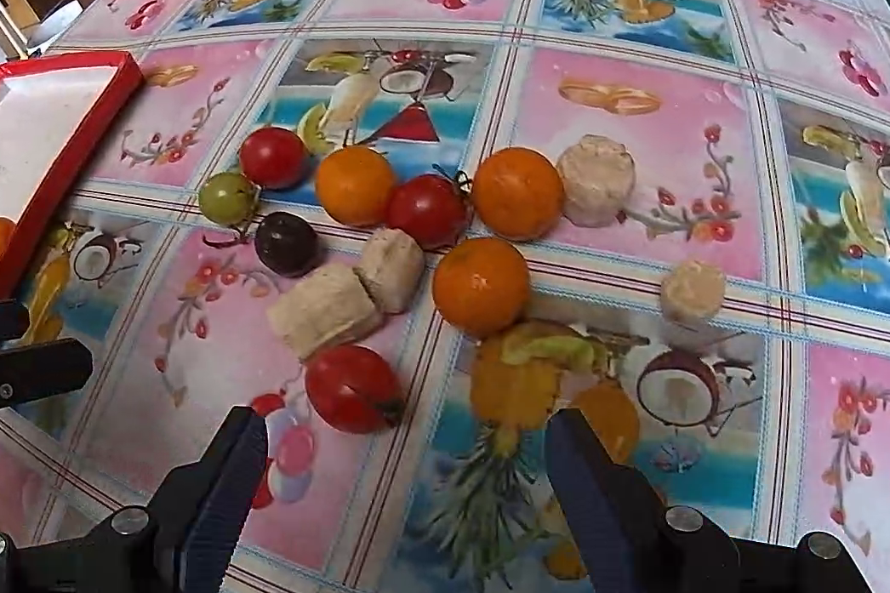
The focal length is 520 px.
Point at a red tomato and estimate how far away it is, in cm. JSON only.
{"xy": [353, 387], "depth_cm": 16.7}
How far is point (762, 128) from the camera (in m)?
0.219
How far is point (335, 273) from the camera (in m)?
0.188
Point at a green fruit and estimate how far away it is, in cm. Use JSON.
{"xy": [225, 196], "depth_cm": 22.8}
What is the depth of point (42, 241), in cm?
27.1
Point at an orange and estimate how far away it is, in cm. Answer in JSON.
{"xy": [481, 283], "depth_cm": 17.5}
